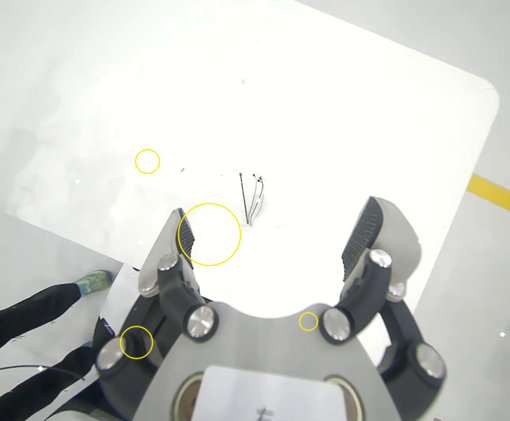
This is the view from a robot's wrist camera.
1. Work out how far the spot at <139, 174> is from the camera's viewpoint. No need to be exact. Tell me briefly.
0.35 m.
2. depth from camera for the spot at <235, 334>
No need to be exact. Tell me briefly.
It's roughly 0.05 m from the lens.
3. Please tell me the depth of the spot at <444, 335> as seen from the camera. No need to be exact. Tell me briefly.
Approximately 0.48 m.
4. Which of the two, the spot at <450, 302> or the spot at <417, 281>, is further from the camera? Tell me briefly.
The spot at <450, 302> is more distant.
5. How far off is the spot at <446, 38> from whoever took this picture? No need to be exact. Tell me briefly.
I'd estimate 0.35 m.
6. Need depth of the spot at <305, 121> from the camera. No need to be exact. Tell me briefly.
Roughly 0.35 m.
